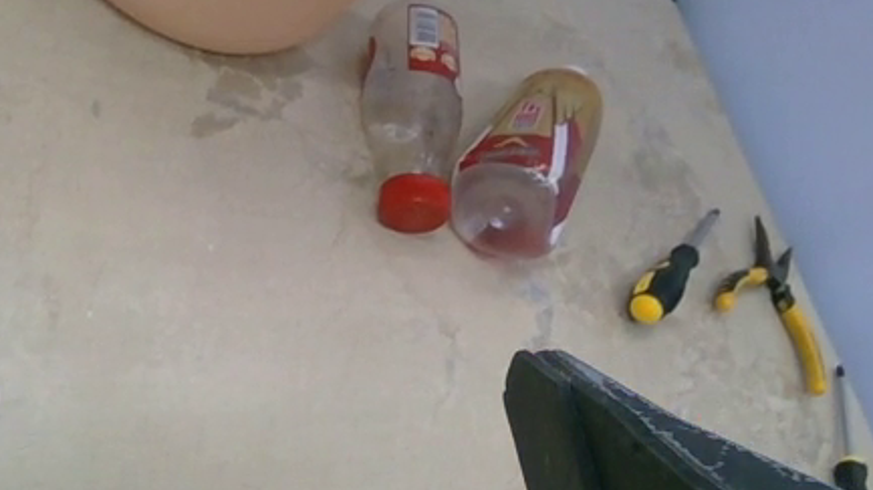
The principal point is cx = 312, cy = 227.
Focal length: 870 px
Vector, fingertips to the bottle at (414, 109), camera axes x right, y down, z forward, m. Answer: (0.068, -0.093, 0.362)
